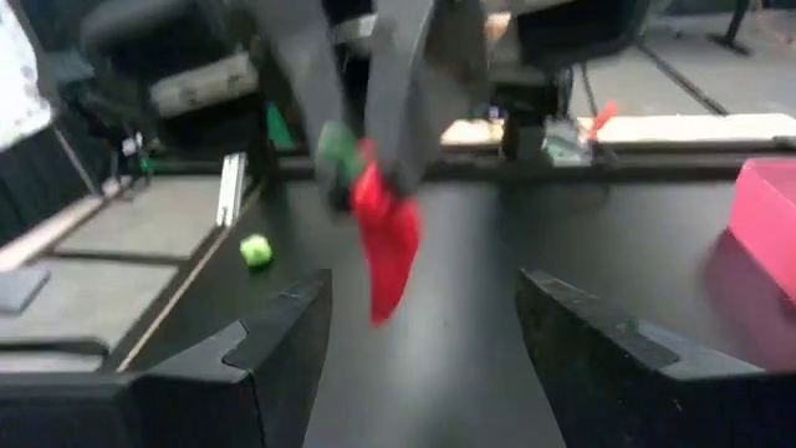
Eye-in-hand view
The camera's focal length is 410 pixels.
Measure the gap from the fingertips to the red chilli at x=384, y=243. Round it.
2 centimetres
